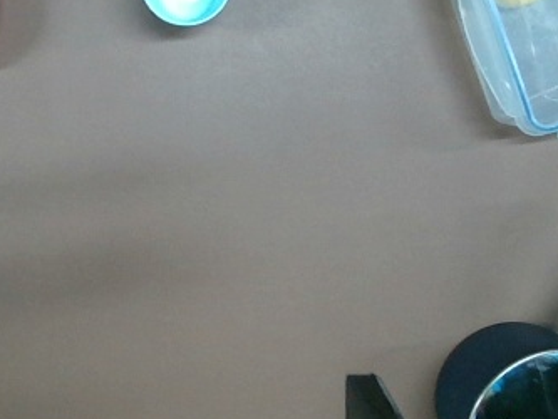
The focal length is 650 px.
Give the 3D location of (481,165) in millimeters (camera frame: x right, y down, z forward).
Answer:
(198, -45, 665)

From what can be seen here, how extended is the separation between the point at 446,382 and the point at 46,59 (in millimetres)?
503

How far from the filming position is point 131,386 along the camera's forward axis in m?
0.66

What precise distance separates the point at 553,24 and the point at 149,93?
1.240ft

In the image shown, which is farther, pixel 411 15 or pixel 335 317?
pixel 335 317

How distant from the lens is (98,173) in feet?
2.01

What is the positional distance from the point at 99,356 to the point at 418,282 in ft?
1.07

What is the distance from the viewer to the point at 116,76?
59.8 cm

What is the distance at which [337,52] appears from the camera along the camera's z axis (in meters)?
0.62

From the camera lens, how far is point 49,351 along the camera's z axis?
64.1cm

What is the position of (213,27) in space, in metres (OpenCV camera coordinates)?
(-0.062, -0.173, 0.603)

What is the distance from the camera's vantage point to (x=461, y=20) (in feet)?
2.08

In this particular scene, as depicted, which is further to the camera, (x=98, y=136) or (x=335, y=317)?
(x=335, y=317)

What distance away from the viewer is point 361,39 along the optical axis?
624mm

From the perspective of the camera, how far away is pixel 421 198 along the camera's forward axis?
0.66 metres

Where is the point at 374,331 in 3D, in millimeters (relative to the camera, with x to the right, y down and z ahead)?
(94, 121, 684)

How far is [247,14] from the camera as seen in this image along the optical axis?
60.4 centimetres

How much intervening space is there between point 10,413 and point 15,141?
277 millimetres

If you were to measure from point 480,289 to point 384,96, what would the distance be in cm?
21.9

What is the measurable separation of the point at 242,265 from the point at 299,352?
108mm
